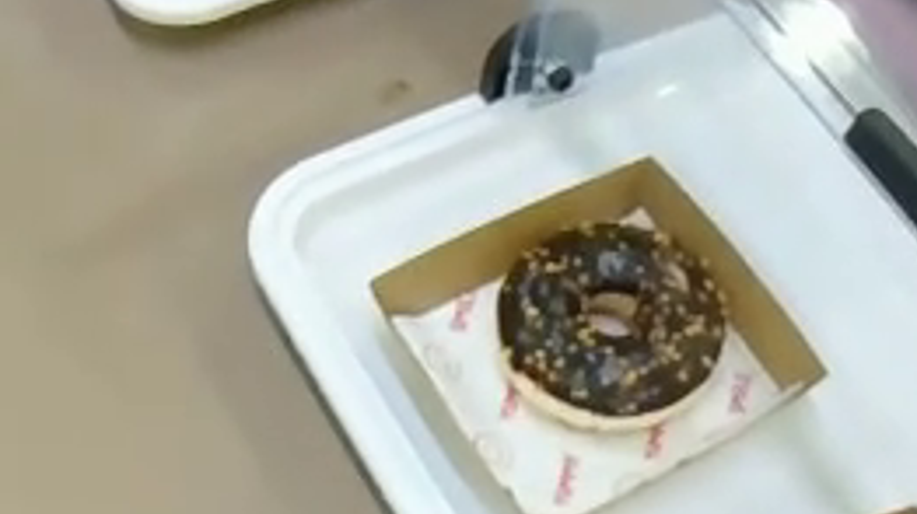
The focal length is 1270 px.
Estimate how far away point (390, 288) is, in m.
0.50
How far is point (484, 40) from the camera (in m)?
0.61
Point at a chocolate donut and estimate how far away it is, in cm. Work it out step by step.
Position in the image: (614, 316)
Edges: (498, 326), (726, 326)
Apparent size = 726 − 498 = 228 px
Actual size ≈ 9.1 cm
Depth = focal length × actual size / apparent size = 1270 × 9.1 / 228 = 50.7 cm
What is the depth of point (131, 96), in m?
0.56
